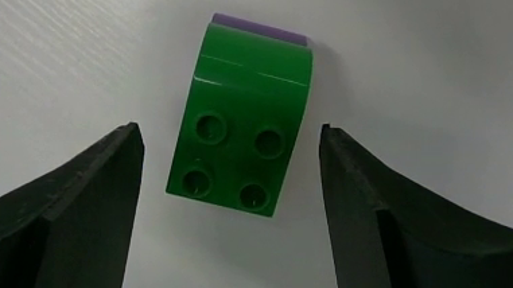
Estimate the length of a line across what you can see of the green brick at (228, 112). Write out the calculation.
Actual size ≈ 3.1 cm
Edge pixels: (186, 102), (298, 129)
Apparent size = sqrt((298 - 186)^2 + (129 - 102)^2) = 115 px
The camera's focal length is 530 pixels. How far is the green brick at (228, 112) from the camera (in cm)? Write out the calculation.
Depth = focal length * actual size / apparent size = 530 * 3.1 / 115 = 14.3 cm
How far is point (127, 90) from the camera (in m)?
0.180
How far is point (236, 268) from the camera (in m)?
0.197
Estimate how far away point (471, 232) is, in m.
0.075
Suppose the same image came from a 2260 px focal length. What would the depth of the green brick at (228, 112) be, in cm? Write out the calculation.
Depth = focal length * actual size / apparent size = 2260 * 3.1 / 115 = 60.9 cm
